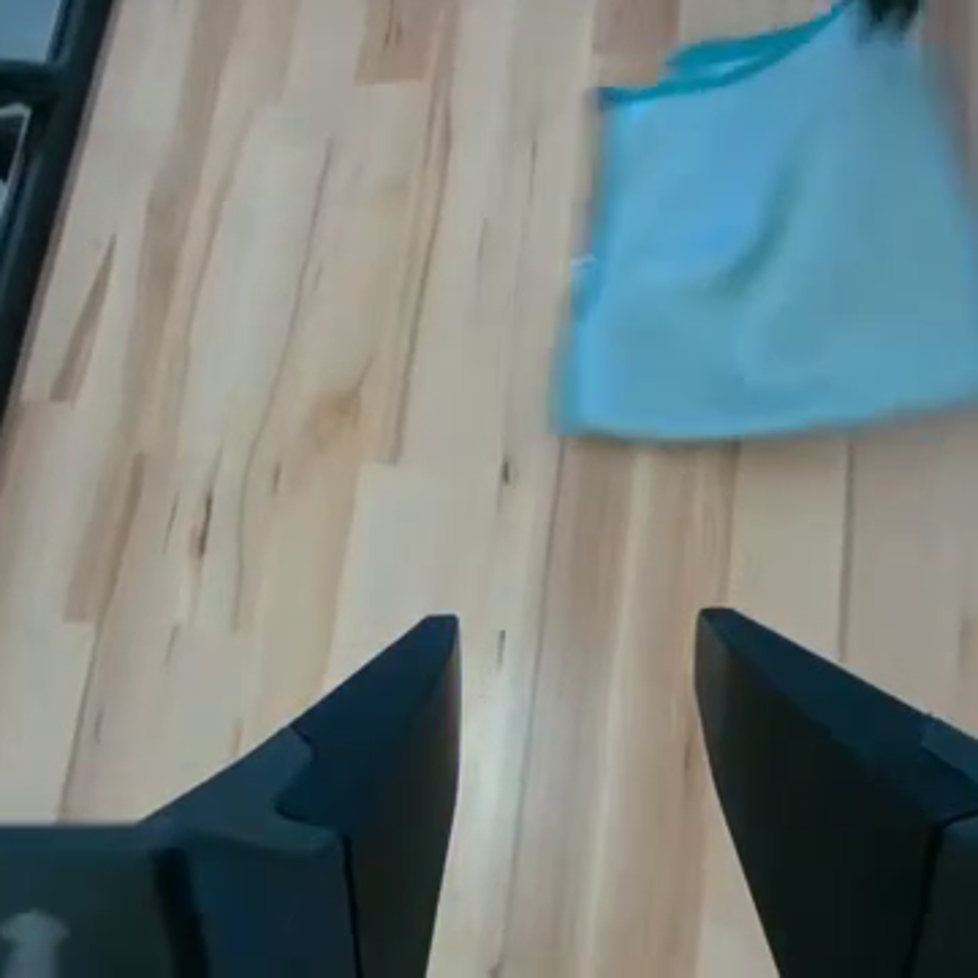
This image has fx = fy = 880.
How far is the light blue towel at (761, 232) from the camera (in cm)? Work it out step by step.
Physical span ≈ 17.1 cm
Opposite edges: (577, 268), (969, 192)
Apparent span = sqrt((969 - 577)^2 + (268 - 192)^2) = 399 px
Distance from the camera = focal length * physical span / apparent span = 880 * 17.1 / 399 = 37.7 cm
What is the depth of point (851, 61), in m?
0.397
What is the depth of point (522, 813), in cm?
36.6
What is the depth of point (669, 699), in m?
0.360
